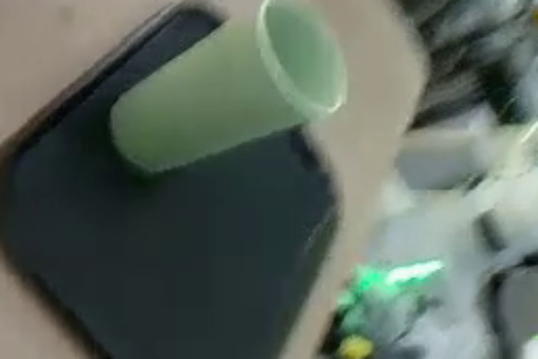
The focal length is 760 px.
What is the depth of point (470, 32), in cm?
234.9
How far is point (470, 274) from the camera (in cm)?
100.6
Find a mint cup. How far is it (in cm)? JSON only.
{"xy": [267, 76], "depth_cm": 45.3}
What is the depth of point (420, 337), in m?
1.016
